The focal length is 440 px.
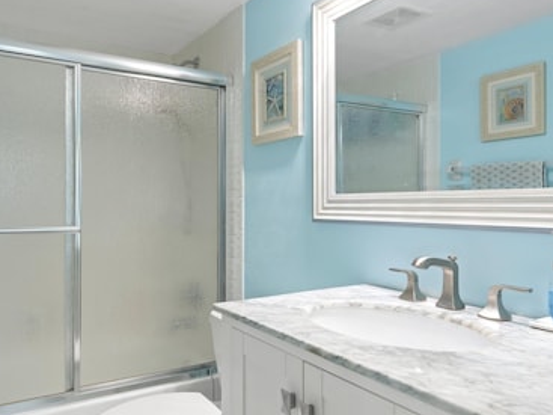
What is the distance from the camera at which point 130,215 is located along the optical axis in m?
1.95

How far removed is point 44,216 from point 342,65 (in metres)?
1.31

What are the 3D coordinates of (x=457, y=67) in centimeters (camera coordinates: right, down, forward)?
(48, -39, 131)

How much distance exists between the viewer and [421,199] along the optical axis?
53.7 inches

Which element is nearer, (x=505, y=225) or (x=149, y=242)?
(x=505, y=225)

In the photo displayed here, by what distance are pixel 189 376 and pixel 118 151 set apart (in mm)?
1134

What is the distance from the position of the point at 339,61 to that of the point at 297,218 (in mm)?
615

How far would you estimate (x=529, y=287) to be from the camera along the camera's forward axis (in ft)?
3.82

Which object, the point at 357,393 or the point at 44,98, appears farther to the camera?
the point at 44,98

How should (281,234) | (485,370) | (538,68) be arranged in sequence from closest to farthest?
(485,370), (538,68), (281,234)

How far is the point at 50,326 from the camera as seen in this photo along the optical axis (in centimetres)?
175

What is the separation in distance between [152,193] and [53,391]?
0.94 m

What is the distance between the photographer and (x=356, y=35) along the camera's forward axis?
155cm

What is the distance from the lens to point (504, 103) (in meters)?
1.20

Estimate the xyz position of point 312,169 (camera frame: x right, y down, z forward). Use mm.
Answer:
(125, -145, 1731)

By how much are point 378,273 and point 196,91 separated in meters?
1.26

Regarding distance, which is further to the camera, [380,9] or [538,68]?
[380,9]

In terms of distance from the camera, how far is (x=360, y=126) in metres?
1.58

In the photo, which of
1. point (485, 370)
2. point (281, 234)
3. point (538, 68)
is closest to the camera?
point (485, 370)

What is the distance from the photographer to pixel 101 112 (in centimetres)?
187

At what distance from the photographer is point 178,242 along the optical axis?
212cm

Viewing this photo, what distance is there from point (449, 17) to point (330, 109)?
0.47 meters

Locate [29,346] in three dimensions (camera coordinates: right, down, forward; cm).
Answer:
(-102, 57, 170)
